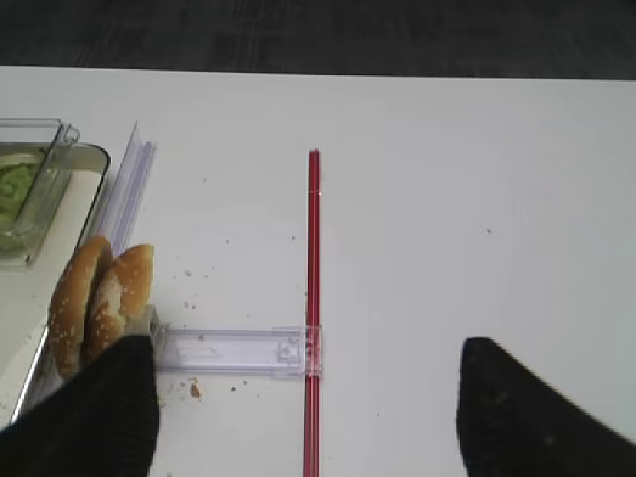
I want to know how far the spot at <283, 370> is from the camera. I need it in metres. Just the number. Answer: 0.421
What's the depth of the spot at <405, 415> in this frame, in metres? Just the number. Answer: 0.403
How far is the spot at <341, 231> from where the picture was taken, in metres? Just the number. Answer: 0.510
Estimate the distance that separates the spot at <507, 242> and the spot at <341, 231>. I need it in metres. Just the number. Answer: 0.142
Okay, how far behind the spot at <173, 341> does the spot at <507, 242> sit, in metres? Just the number. Answer: 0.078
Depth estimate for the spot at <318, 439>, please. I need it in metres. Just the number. Answer: 0.389
